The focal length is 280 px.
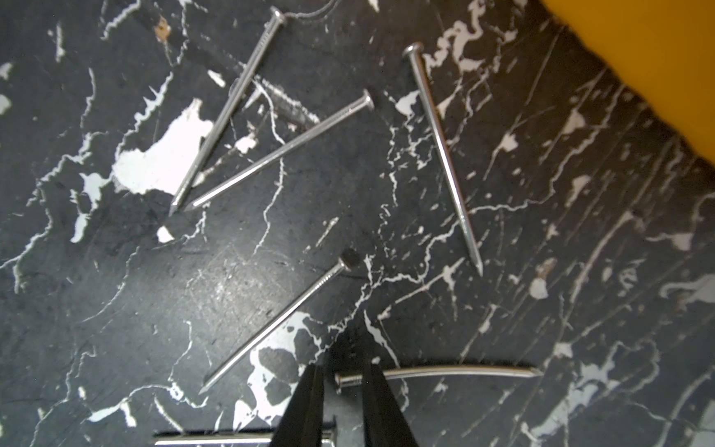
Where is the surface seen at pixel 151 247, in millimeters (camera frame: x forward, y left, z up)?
(100, 78, -8)

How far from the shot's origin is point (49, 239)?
9.9 centimetres

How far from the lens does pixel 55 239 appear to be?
3.91 inches

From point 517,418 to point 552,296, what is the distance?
0.149ft

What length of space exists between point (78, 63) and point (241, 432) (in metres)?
0.142

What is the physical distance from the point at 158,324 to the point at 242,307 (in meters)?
0.034

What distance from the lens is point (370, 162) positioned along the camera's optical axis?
0.098 meters

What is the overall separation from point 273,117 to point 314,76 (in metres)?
0.019

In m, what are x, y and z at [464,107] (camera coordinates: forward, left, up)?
(0.096, -0.036, 0.037)

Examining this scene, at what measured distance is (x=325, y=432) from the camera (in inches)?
4.25

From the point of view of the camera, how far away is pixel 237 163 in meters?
0.097

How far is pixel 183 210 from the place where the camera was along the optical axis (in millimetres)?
98

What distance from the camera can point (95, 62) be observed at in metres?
0.093

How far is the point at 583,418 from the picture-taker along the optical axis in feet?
0.356

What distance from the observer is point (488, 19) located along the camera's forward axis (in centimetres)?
9.3

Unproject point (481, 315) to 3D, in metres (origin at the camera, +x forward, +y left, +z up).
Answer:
(0.104, -0.045, -0.031)

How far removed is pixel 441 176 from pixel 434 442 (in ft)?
0.310
